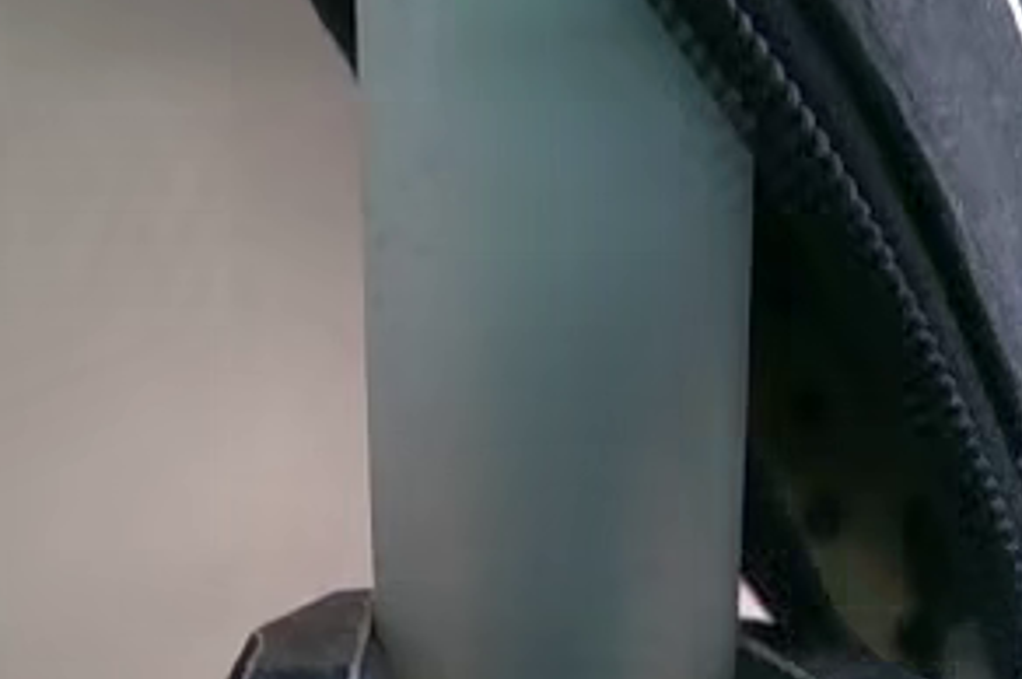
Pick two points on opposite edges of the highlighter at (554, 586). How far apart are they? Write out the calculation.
Real span ≈ 2.3 cm
Opposite edges: (376, 591), (737, 582)
Span in pixels = √((737 − 376)² + (591 − 582)²) = 361 px
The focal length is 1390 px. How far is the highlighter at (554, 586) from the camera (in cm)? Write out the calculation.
Depth = focal length × real span / span in pixels = 1390 × 2.3 / 361 = 8.9 cm
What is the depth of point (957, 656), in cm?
10.2
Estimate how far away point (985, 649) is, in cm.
10.1
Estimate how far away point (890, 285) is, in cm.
9.1
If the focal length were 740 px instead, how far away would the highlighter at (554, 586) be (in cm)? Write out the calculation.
Depth = focal length × real span / span in pixels = 740 × 2.3 / 361 = 4.7 cm
